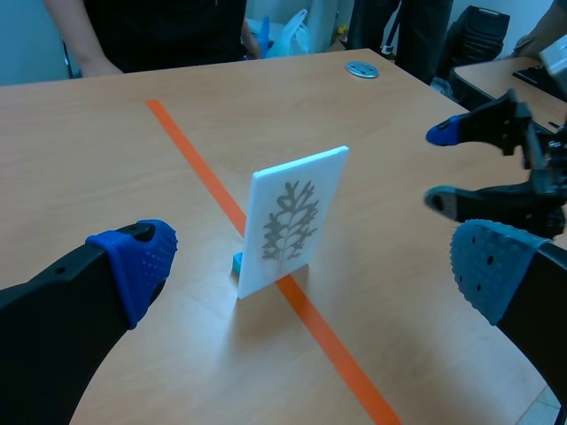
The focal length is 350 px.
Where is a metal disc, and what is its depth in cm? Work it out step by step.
Pixel: (363, 70)
Edge pixels: (346, 64), (378, 75)
Apparent span = sqrt((378 - 346)^2 + (75 - 64)^2) = 34 px
True span ≈ 7.2 cm
Distance = focal length * true span / apparent span = 350 * 7.2 / 34 = 74.1 cm
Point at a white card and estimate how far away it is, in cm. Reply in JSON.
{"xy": [292, 194], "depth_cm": 27.0}
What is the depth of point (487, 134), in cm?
33.6
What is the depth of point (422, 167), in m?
0.537
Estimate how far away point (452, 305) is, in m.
0.372
